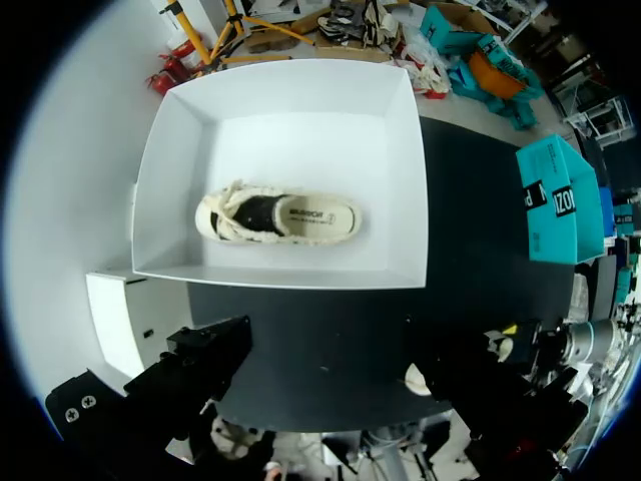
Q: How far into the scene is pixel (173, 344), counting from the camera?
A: Roughly 6.1 cm.
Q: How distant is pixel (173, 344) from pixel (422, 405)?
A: Roughly 51.9 cm.
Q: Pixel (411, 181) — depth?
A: Roughly 24.1 cm.
